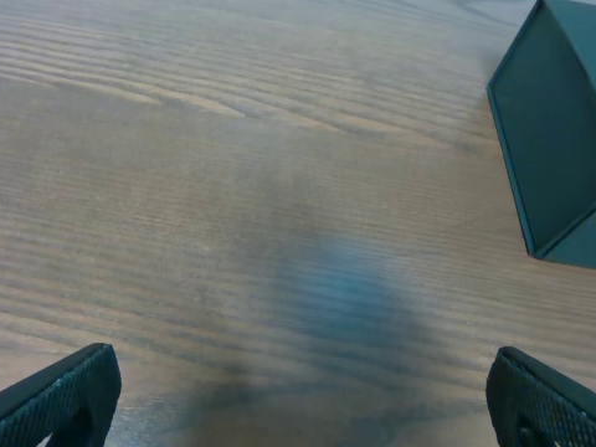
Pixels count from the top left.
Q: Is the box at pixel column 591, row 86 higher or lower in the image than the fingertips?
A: Higher.
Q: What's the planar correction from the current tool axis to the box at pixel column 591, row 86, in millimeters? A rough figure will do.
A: 164 mm right / 43 mm up.
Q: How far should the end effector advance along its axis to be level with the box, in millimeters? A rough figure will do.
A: 165 mm.
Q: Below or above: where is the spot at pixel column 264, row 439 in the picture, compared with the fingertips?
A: Below.
